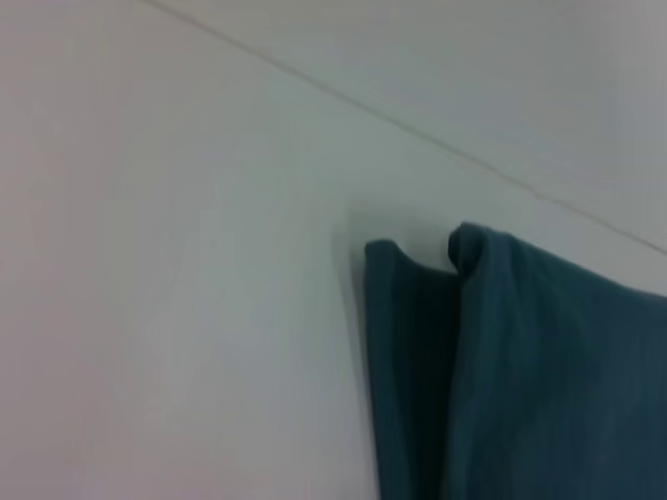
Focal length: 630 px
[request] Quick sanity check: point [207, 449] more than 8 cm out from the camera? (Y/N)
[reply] Y
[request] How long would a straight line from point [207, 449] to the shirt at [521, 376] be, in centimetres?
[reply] 13.0 cm
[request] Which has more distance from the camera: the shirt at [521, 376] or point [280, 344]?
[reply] the shirt at [521, 376]
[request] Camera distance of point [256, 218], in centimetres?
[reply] 23.8 cm
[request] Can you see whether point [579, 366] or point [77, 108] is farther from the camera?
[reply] point [579, 366]
